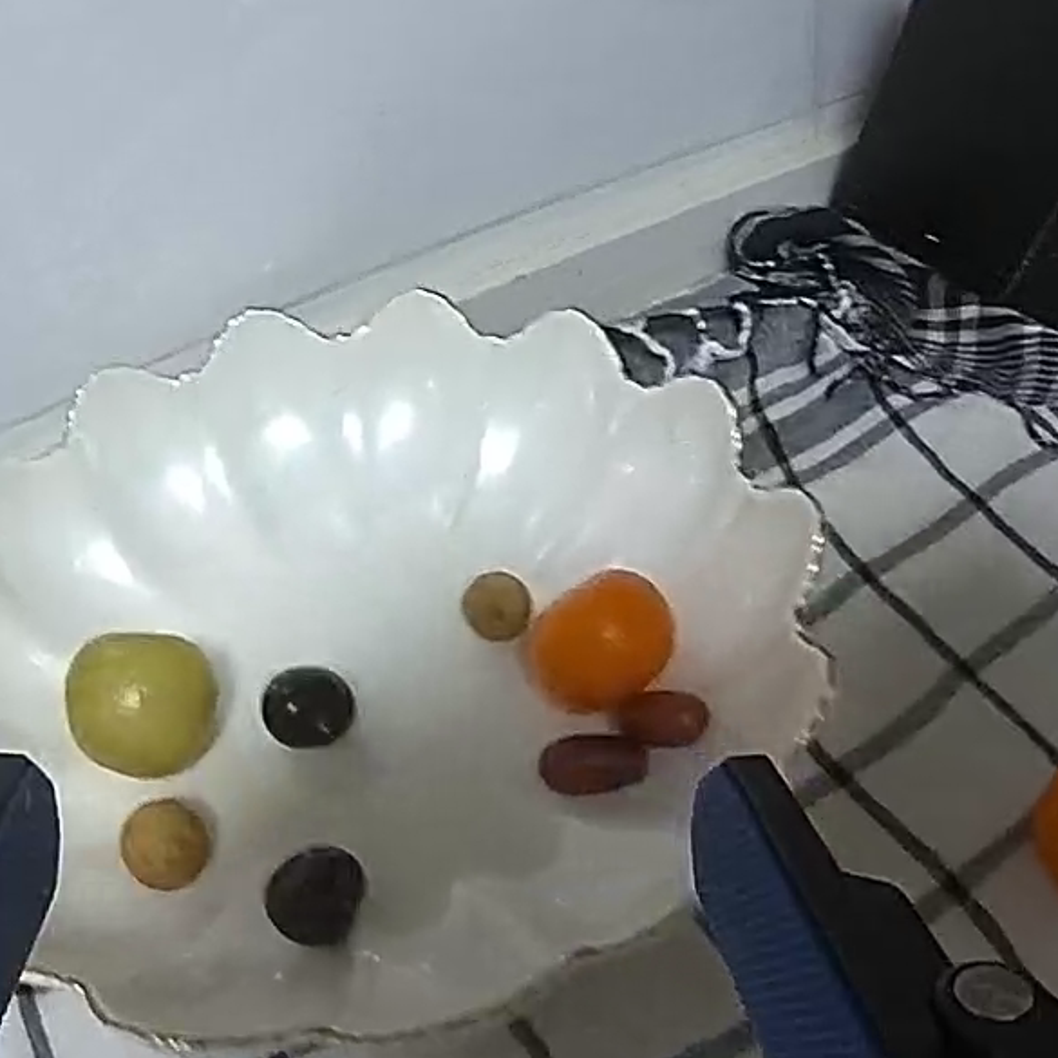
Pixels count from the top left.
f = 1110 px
Operator: If the aim is to nudge the green fruit @ 140,695 so it ends up further from the small dark fruit @ 321,883, should the gripper contact the green fruit @ 140,695 on its left or right side from the camera's perspective?
Robot: Right
Operator: In Hebrew reading order, which of the green fruit @ 140,695 or the small dark fruit @ 321,883 would be read first?
Robot: The small dark fruit
